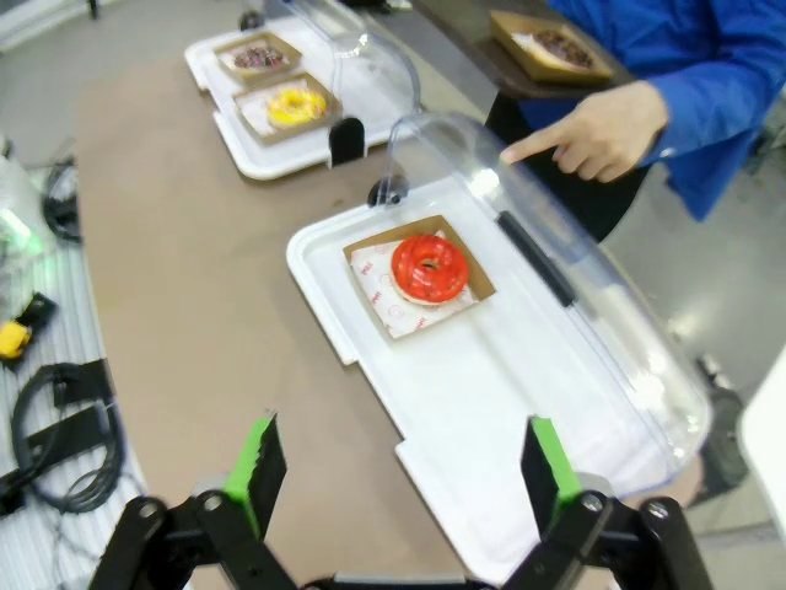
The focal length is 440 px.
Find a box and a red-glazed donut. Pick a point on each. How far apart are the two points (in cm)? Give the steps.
Box: at (252, 101), depth ≈ 67.1 cm
Red-glazed donut: at (430, 269), depth ≈ 51.6 cm
Offset across the image ≈ 41.4 cm
Depth offset = 67.1 − 51.6 = 15.5 cm
Straight-line distance = √(offset across the image² + depth offset²) = √(41.4² + 15.5²) = 44.2 cm
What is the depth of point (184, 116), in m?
0.658
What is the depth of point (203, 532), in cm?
8.6
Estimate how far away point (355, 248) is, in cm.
53.2
